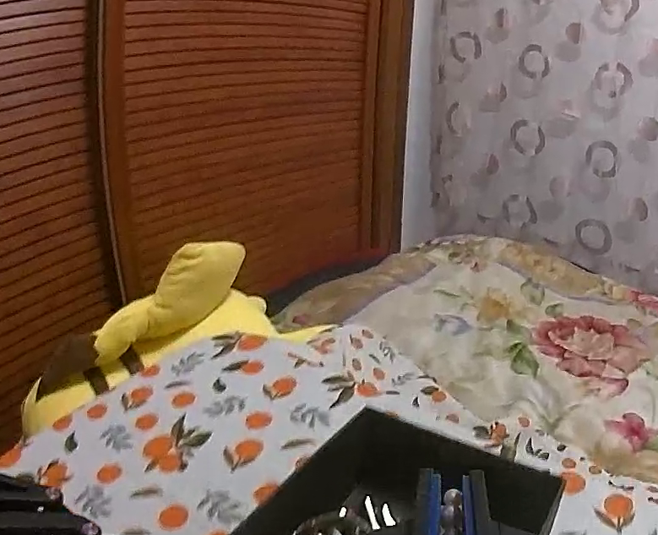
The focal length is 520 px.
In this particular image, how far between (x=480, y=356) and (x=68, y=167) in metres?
0.851

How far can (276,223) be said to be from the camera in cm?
119.0

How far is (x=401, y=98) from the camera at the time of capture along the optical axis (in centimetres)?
217.6

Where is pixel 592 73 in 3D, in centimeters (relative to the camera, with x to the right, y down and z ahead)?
(96.5, -80.1, 175.1)

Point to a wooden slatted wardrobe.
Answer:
(31, 84)

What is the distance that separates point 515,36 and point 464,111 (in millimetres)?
408

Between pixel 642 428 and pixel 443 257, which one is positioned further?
pixel 443 257

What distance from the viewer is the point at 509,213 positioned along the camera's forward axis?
215.2cm

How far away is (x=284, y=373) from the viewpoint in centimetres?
45.4

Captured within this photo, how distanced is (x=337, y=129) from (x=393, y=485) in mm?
1081

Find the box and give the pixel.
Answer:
(521, 491)

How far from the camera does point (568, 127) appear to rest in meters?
1.879

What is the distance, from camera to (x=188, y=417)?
401 mm

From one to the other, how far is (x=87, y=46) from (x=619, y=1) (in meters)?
1.805

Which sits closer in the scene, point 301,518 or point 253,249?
point 301,518

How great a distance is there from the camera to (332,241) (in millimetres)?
1352

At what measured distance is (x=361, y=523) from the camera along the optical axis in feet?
0.811

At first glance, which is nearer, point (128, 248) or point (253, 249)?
point (128, 248)

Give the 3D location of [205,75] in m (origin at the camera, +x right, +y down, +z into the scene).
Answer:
(-0.250, -0.371, 0.944)
